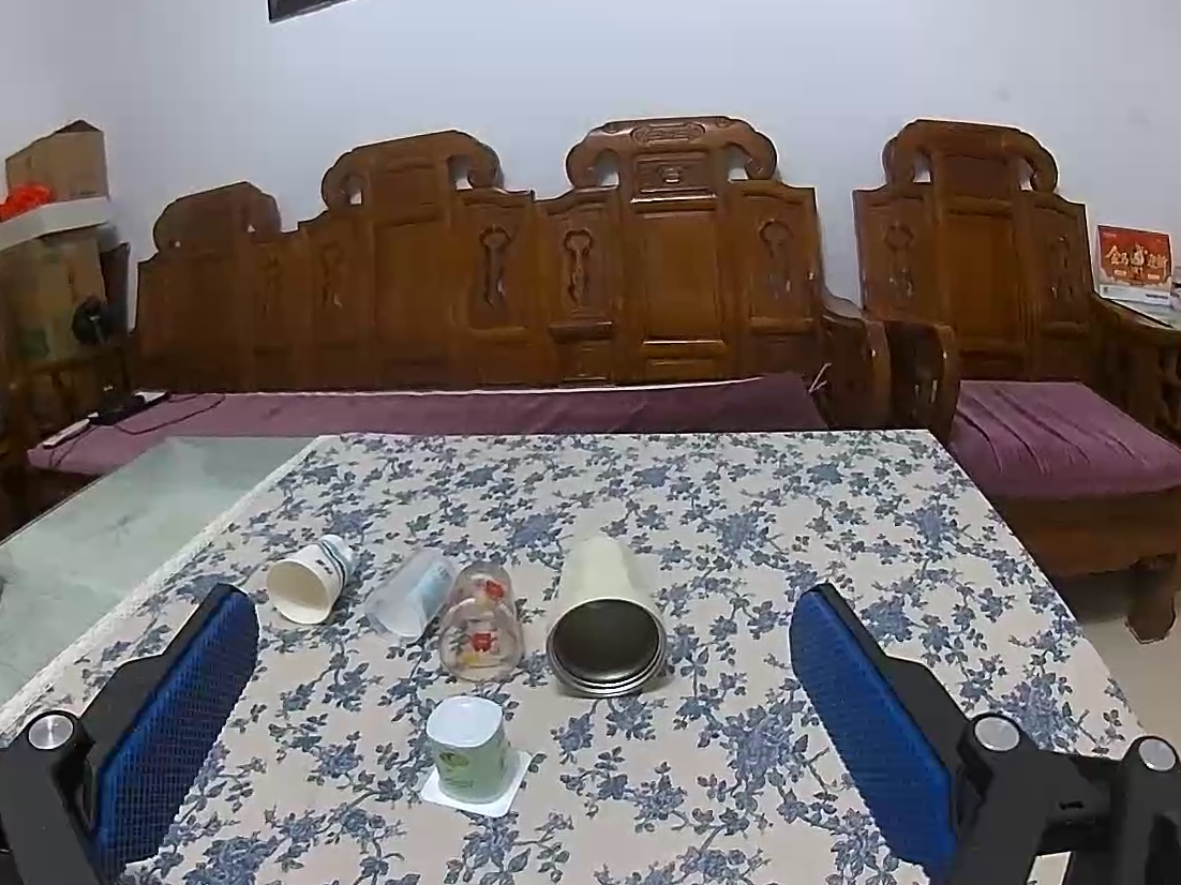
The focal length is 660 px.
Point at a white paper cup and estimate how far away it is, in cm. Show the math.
Pixel: (303, 584)
Endpoints: (298, 551), (331, 609)
Size in the image = √((331 - 298)² + (609 - 551)²) = 67 px
Physical size ≈ 6.3 cm
Depth = focal length · physical size / size in the image = 660 · 6.3 / 67 = 62.1 cm
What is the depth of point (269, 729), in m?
0.451
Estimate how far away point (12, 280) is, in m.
1.683
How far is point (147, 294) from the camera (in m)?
1.996
